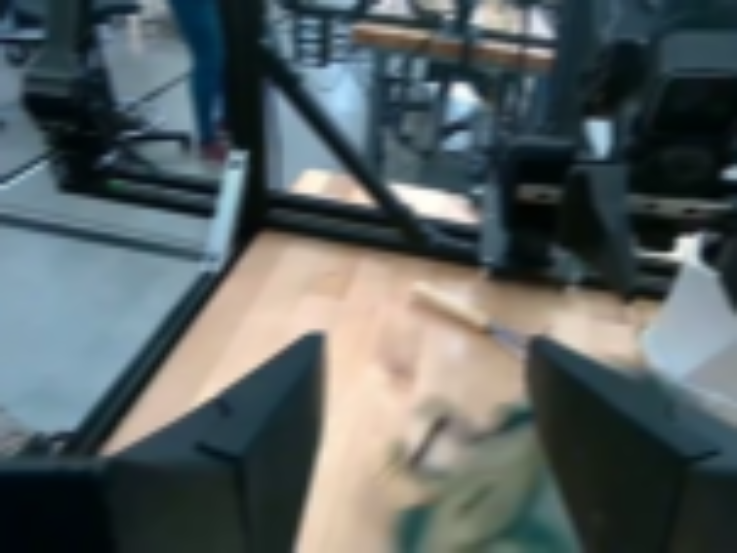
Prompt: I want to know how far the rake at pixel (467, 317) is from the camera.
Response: Roughly 54.5 cm

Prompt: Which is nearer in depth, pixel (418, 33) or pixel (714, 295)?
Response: Pixel (714, 295)

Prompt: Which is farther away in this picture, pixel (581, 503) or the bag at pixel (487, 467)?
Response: The bag at pixel (487, 467)

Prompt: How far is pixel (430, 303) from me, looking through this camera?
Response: Roughly 56.4 cm

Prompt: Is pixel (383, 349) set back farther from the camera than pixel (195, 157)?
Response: No

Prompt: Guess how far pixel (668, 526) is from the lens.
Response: Roughly 6.0 cm

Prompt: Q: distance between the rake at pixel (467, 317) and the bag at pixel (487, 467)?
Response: Roughly 17.6 cm

